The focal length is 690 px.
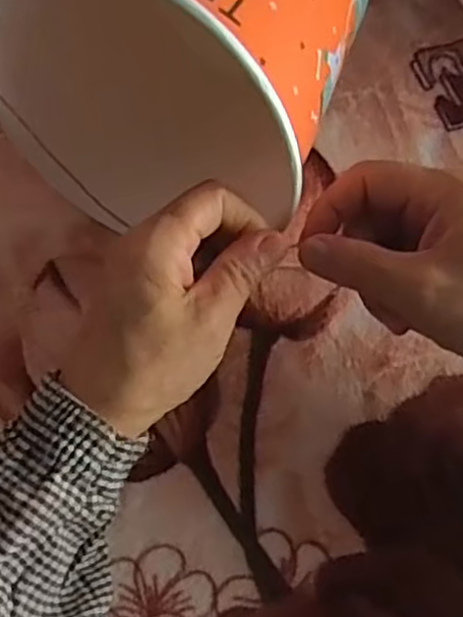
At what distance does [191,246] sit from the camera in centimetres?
28.4

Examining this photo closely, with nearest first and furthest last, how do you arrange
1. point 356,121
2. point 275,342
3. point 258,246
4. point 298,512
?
point 258,246, point 298,512, point 275,342, point 356,121

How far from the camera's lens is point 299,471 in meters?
0.339

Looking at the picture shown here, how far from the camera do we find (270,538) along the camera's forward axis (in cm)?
32.7

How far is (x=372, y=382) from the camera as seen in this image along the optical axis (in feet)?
1.182

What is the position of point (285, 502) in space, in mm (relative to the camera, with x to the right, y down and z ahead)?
(26, 95, 334)

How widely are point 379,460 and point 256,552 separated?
76 mm

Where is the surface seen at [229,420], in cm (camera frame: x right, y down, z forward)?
(-0.1, 5.7, 34.8)

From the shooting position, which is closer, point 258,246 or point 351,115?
point 258,246

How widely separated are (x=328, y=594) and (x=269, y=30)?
24.7 centimetres

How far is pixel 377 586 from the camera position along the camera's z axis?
31.9 cm

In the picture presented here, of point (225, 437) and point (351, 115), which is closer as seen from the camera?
point (225, 437)

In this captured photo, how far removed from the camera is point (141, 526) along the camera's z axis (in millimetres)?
326

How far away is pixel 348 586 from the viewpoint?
1.046 feet

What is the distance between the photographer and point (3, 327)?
36.4 cm

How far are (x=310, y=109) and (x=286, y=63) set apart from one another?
28 mm

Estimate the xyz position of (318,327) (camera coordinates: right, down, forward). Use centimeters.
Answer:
(4.7, 1.0, 37.0)

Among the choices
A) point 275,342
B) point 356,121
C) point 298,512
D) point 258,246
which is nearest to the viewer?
point 258,246

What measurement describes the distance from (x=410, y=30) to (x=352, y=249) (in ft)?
0.730

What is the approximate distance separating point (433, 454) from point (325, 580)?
8.2 cm

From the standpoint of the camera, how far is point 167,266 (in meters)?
0.273

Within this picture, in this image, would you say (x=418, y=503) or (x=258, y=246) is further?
(x=418, y=503)

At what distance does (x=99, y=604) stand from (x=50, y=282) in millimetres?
172
